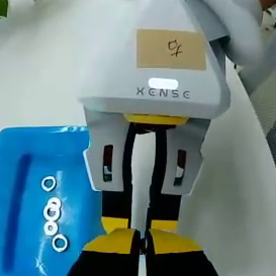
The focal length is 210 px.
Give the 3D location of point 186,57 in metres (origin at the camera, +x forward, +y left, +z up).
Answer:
(0.067, -0.016, 0.027)

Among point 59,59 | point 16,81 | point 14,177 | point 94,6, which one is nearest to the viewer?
point 14,177

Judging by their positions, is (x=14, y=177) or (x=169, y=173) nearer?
(x=169, y=173)

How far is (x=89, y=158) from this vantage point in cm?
14.6

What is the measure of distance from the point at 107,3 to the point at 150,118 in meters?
0.60

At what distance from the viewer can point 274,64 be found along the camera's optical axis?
29.3 centimetres

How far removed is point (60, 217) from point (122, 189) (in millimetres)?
110

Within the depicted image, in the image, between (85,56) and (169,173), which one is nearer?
(169,173)

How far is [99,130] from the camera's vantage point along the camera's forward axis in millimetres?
141

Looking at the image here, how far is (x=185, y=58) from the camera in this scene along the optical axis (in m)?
0.07

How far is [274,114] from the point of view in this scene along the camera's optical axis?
31.7 centimetres

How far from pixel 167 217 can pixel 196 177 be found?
3.8cm

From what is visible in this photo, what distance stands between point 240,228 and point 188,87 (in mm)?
206

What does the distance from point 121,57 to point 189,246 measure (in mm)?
84

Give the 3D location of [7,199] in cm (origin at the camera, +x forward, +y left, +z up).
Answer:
(21.0, 15.3, -7.3)

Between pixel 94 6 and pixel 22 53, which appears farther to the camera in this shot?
pixel 94 6

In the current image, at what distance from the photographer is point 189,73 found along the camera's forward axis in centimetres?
6.8

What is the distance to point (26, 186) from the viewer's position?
0.23 m

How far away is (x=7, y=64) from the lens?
14.79 inches

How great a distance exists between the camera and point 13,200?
21.6 cm

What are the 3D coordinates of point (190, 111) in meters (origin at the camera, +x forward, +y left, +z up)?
(0.074, -0.019, 0.009)

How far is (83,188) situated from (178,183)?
0.13 m

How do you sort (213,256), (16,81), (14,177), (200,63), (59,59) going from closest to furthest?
1. (200,63)
2. (213,256)
3. (14,177)
4. (16,81)
5. (59,59)
